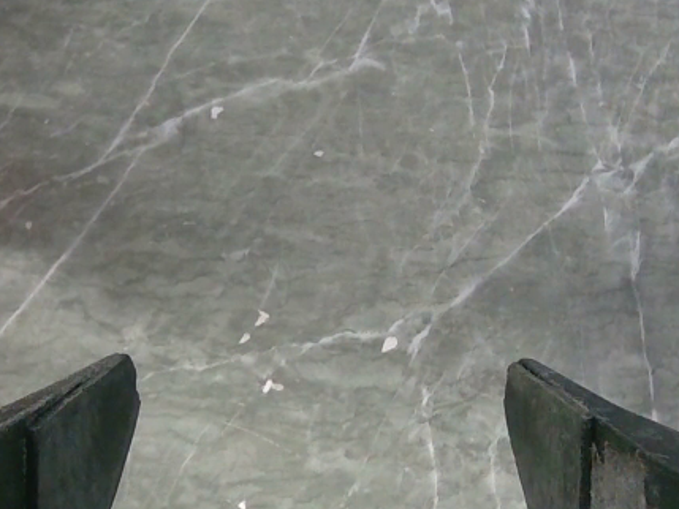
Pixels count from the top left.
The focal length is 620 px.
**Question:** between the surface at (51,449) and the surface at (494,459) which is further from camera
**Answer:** the surface at (494,459)

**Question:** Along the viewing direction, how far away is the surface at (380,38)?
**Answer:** roughly 17.3 inches

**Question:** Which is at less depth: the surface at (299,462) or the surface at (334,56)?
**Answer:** the surface at (299,462)

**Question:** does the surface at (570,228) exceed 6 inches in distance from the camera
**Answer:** yep

